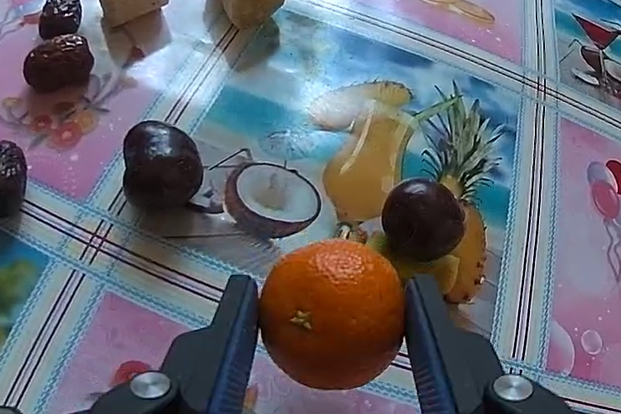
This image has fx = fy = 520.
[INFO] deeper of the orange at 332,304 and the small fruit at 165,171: small fruit
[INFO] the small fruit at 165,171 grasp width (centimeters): 2.5
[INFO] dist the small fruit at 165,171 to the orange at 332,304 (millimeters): 77
